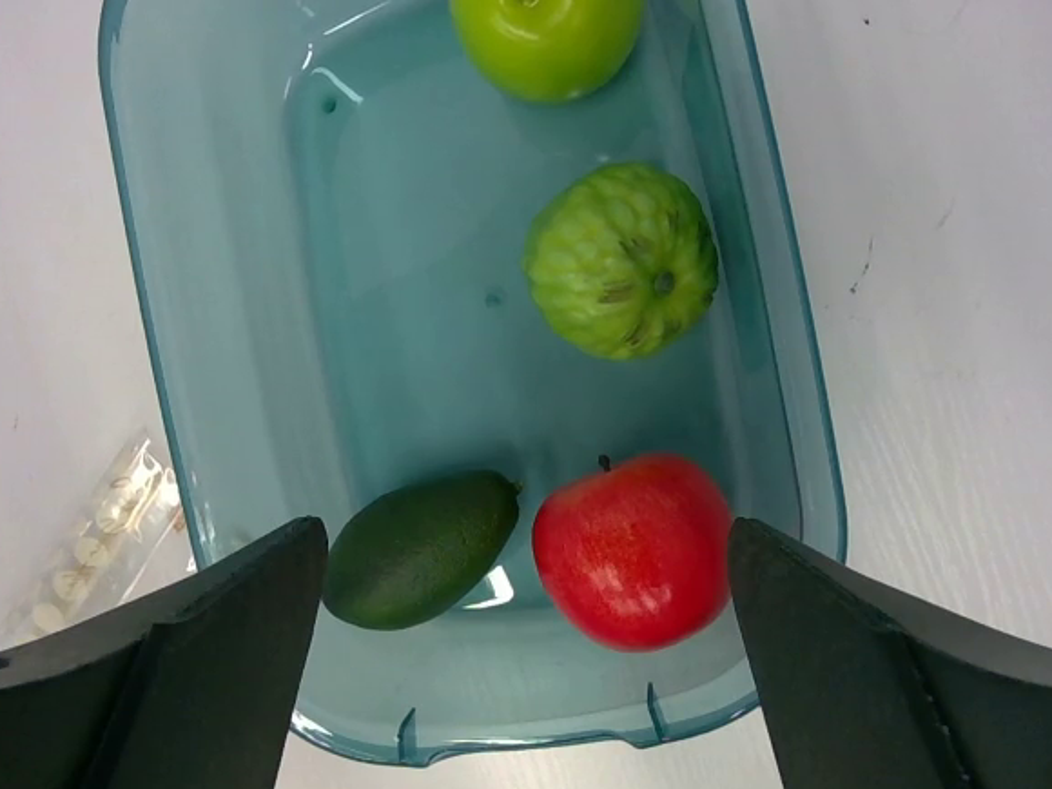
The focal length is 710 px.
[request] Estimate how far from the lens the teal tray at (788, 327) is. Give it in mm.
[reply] Approx. 234mm.
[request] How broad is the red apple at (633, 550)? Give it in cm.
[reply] Approx. 7.6cm.
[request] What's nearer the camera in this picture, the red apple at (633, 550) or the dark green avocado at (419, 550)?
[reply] The red apple.
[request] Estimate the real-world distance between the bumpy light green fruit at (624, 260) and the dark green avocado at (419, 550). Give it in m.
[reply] Approx. 0.143m.
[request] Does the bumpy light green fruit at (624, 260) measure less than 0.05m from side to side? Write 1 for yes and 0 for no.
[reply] 0
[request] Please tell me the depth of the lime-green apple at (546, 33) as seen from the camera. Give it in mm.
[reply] Approx. 265mm.
